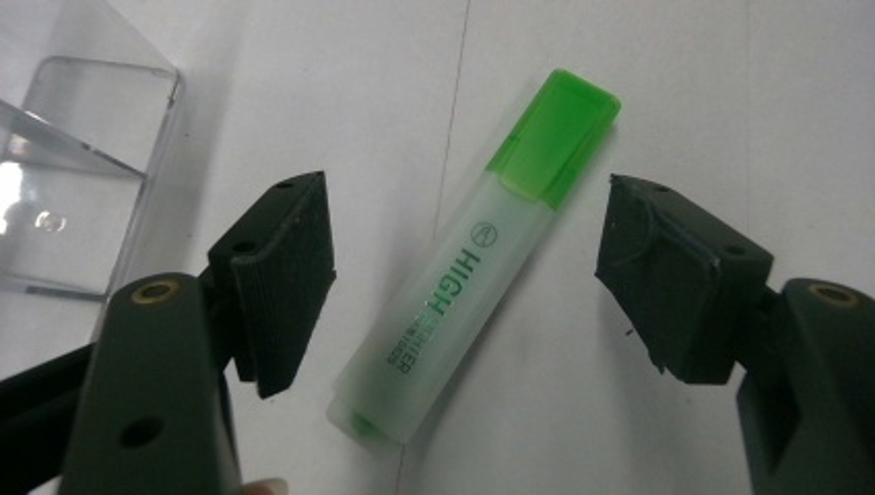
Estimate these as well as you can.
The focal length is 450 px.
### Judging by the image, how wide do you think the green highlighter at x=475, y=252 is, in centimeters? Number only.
2.5

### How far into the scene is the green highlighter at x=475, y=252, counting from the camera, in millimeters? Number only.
125

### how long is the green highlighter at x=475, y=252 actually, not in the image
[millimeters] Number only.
119

